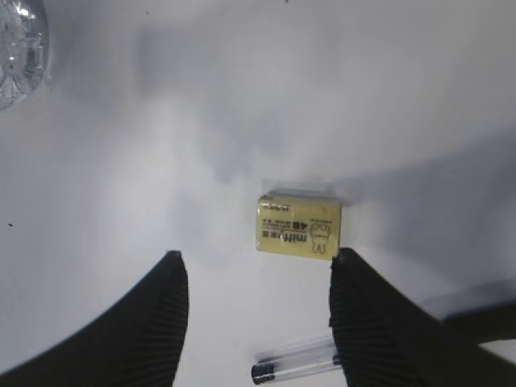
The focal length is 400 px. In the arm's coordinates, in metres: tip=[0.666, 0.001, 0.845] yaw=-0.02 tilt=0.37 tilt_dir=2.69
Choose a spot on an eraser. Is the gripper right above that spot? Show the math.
Eraser: pixel (298, 226)
Spot straight below the gripper: (272, 236)
Offset right in the image ≈ 0.009 m
Offset up in the image ≈ 0.004 m
Image right, in the arm's axes = (cos(yaw), sin(yaw)) = (cos(-0.02), sin(-0.02)) = (1.000, -0.020)
Image up, in the arm's axes = (-sin(yaw), cos(yaw)) = (0.020, 1.000)
Move = offset right * image right + offset up * image up = 0.009 * (1.000, -0.020) + 0.004 * (0.020, 1.000) = (0.009, 0.004) m
New position = tip + move = (0.666, 0.001) + (0.009, 0.004) = (0.675, 0.005) m
Distance to move = sqrt(0.009^2 + 0.004^2) = 0.010 m
Lined up (within 0.02 m)? 0.010 < 0.02, so yes
